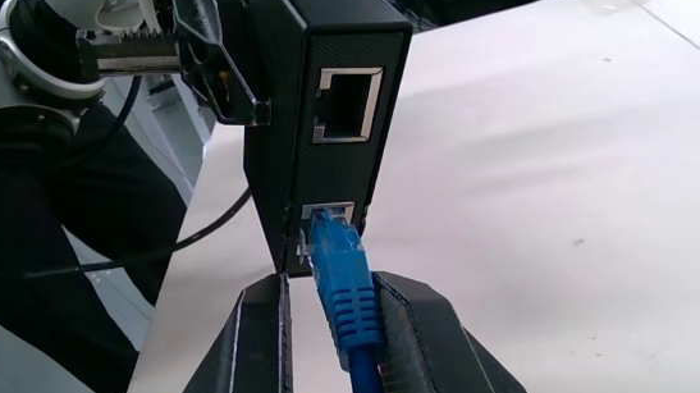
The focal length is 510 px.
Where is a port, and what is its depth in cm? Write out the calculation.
Location: (348, 90)
Opposite edges: (344, 142), (350, 68)
Size in pixels = √((350 − 344)² + (142 − 68)²) = 74 px
Actual size ≈ 1.3 cm
Depth = focal length × actual size / size in pixels = 510 × 1.3 / 74 = 9.0 cm
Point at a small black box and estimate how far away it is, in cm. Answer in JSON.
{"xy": [334, 41], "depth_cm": 8.0}
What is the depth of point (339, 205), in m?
0.10
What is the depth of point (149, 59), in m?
0.15
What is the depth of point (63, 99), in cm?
27.4
